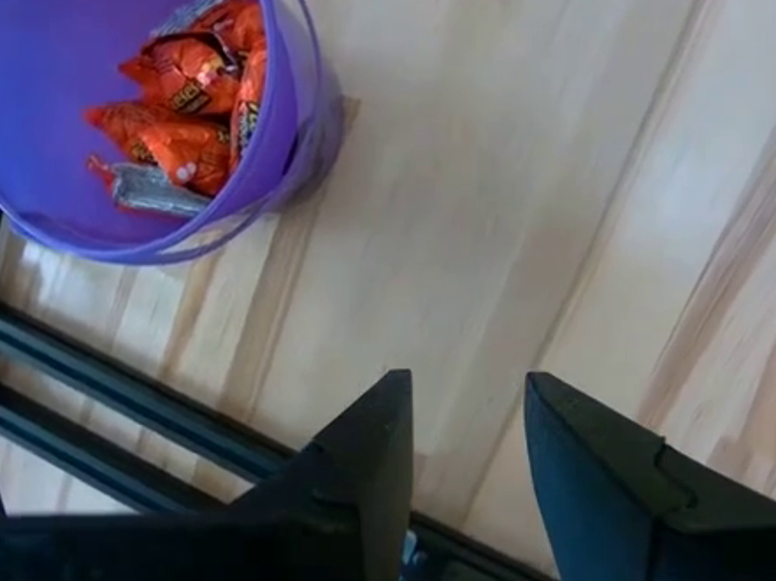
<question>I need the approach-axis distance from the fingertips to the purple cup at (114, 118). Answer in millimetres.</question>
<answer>195 mm.</answer>
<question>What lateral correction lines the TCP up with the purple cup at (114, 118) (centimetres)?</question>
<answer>Left: 16.1 cm.</answer>
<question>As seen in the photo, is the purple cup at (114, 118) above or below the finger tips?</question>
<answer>Above.</answer>
